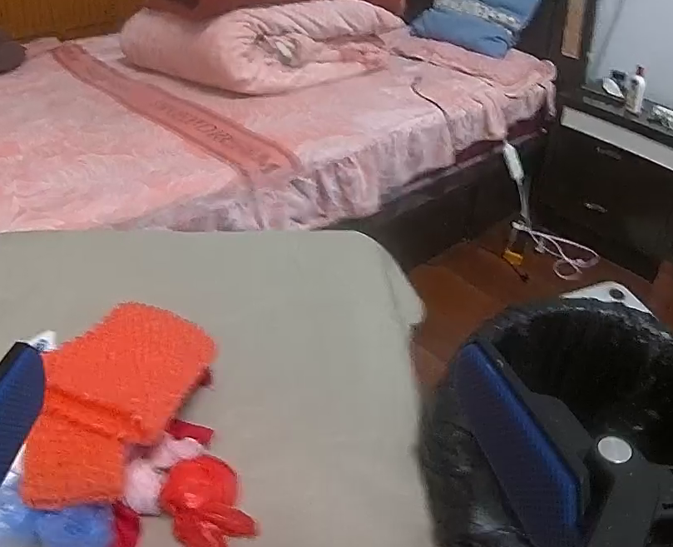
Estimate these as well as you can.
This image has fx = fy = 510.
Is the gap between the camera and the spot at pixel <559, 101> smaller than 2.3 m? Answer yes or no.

Yes.

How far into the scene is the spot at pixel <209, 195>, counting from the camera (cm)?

About 86.5 cm.

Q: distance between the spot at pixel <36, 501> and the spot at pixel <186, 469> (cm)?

About 10.2 cm.

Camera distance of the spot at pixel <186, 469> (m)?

About 0.307 m.

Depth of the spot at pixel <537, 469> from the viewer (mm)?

About 83 mm.

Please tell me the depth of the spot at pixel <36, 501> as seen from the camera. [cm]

About 23.3 cm.

